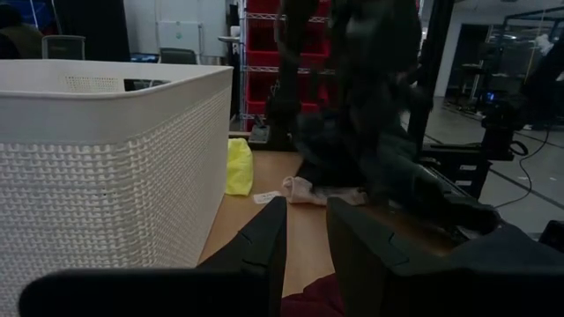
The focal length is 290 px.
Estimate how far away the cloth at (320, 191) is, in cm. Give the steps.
Real span: about 16.1 cm
Edge pixels: (282, 189), (366, 195)
Apparent span = sqrt((366 - 282)^2 + (195 - 189)^2) = 84 px
Distance from the camera = focal length * real span / apparent span = 290 * 16.1 / 84 = 55.6 cm
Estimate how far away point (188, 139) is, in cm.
25.5
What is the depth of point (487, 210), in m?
0.388
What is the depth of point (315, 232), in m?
0.447
